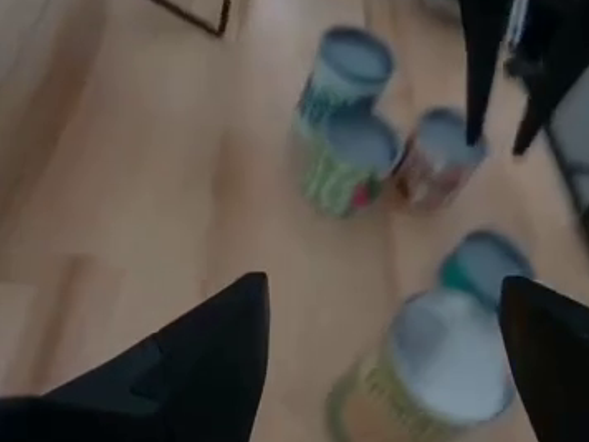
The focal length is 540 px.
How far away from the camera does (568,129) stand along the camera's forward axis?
2.268m

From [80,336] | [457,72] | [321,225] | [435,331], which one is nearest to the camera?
[435,331]

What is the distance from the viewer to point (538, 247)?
45.4 cm

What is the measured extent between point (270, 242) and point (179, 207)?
0.067 m

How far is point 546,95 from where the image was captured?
209mm

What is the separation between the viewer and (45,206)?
35.6cm

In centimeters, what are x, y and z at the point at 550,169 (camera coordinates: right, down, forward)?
(26.4, -5.3, 52.8)

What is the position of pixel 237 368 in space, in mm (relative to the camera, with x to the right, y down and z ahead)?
(-8, 22, 83)

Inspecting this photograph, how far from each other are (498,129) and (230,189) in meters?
0.307

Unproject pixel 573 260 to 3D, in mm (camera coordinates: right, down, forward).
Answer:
(249, 36, 456)

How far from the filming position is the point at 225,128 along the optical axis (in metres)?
0.441

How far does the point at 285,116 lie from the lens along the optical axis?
0.469 meters

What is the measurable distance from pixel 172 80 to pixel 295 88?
109 mm

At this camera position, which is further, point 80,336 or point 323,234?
point 323,234

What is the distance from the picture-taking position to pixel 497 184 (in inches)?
19.33

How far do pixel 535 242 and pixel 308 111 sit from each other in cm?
22.9

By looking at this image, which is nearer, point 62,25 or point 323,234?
point 323,234

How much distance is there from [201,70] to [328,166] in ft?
0.555

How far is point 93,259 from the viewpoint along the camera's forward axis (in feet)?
1.125

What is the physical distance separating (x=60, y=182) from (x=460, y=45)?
1.574ft

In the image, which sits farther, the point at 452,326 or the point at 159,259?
the point at 159,259

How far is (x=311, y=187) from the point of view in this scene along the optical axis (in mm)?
407

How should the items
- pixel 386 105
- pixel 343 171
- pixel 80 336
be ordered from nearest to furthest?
pixel 80 336 < pixel 343 171 < pixel 386 105
